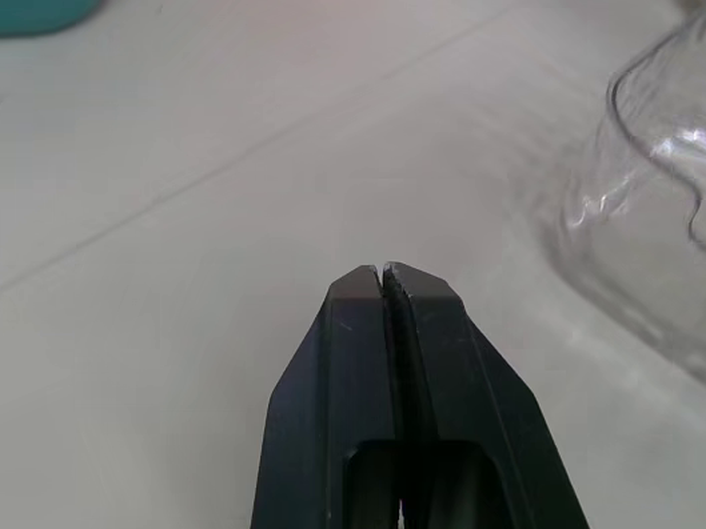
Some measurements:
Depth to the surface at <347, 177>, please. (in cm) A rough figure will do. 25 centimeters
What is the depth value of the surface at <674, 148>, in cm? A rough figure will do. 28 centimeters
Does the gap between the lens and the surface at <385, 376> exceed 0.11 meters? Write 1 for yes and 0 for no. 0
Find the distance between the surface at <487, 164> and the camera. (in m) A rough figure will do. 0.26 meters
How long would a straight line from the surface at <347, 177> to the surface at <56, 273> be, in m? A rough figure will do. 0.13 meters
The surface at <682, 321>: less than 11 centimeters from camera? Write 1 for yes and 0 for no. 0
